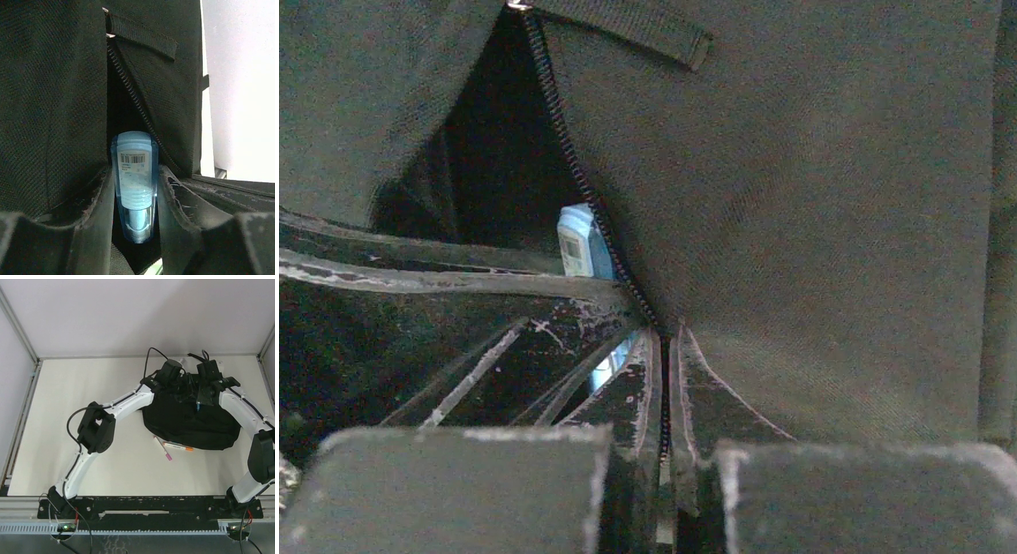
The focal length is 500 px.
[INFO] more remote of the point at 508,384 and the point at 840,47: The point at 840,47
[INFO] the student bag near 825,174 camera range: 17.3 cm
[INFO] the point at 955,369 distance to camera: 20.4 cm
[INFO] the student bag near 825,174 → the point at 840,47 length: 4.2 cm
